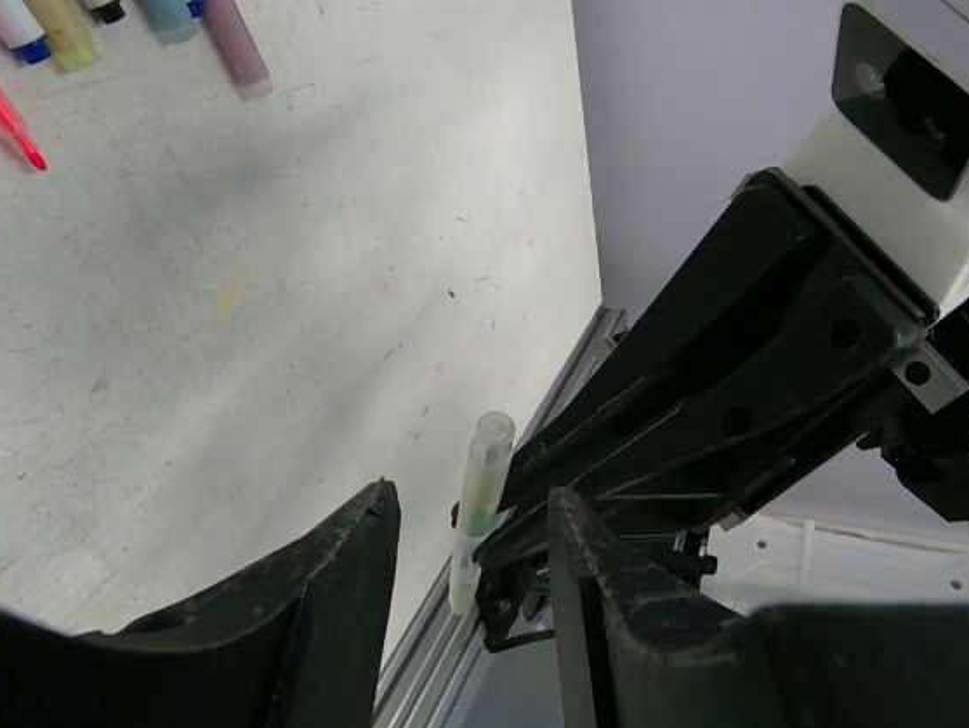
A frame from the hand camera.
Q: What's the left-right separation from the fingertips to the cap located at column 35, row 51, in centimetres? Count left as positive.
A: 12.0
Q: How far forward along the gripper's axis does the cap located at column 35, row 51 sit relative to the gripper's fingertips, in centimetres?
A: 11.1
